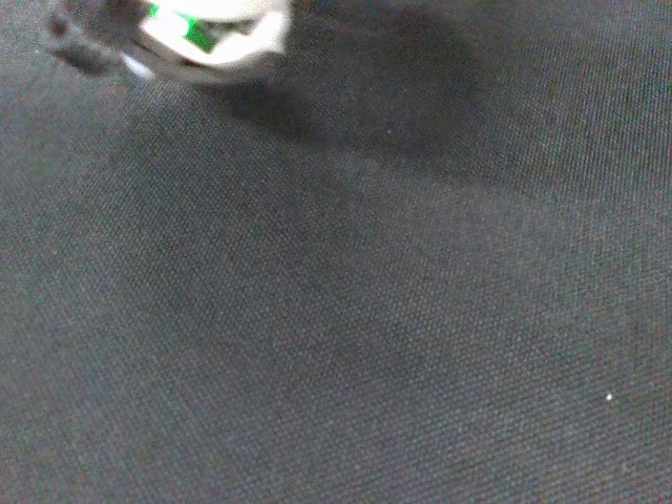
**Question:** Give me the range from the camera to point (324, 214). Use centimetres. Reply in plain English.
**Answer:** Relative to the camera, point (324, 214) sits at a depth of 11.1cm.

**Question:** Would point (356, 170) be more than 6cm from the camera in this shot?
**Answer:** Yes

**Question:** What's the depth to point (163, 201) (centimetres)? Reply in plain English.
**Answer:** Looking through the camera, point (163, 201) is about 11.1cm away.

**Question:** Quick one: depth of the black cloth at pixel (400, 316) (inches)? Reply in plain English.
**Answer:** The black cloth at pixel (400, 316) has a depth from the camera of 4.0in.

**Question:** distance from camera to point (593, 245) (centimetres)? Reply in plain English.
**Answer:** Looking through the camera, point (593, 245) is about 10.9cm away.

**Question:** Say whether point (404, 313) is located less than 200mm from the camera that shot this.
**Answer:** Yes

